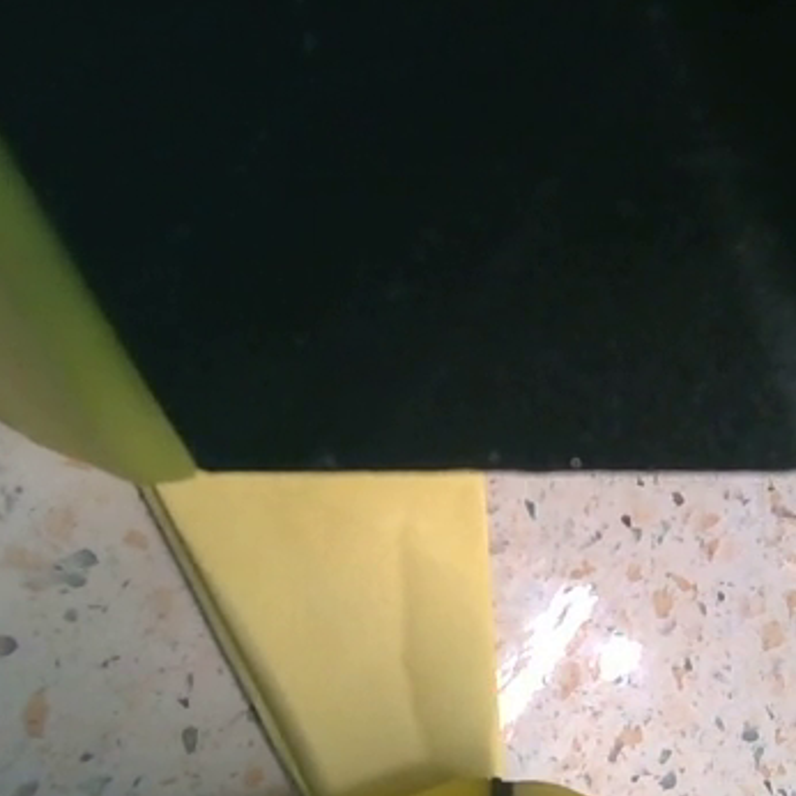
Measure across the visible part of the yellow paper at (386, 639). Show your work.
Actual span ~ 2.9 cm
Edge pixels: (228, 653), (494, 631)
Span in the image = sqrt((494 - 228)**2 + (653 - 631)**2) = 267 px
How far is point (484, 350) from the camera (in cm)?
4.3
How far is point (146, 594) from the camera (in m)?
0.08
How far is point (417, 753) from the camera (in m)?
0.09
